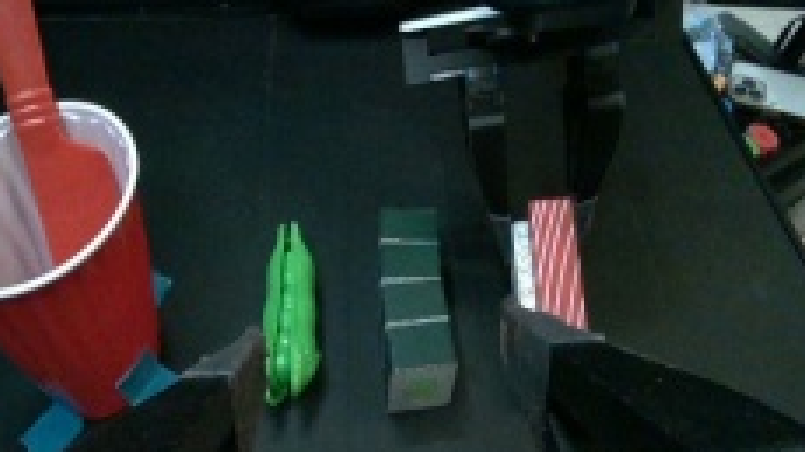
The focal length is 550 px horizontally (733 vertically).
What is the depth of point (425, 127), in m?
0.441
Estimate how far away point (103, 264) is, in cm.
25.5
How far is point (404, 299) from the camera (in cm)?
31.8
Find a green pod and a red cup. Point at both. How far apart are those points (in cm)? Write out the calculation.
Green pod: pixel (292, 317), depth ≈ 32.1 cm
Red cup: pixel (33, 211), depth ≈ 29.9 cm
Difference across the image ≈ 14.6 cm
Depth difference = 32.1 - 29.9 = 2.2 cm
Total distance = √(difference across the image² + depth difference²) = √(14.6² + 2.2²) = 14.8 cm
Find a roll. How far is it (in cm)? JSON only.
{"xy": [414, 303], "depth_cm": 31.7}
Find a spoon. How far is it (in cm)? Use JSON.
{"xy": [19, 43], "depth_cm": 26.8}
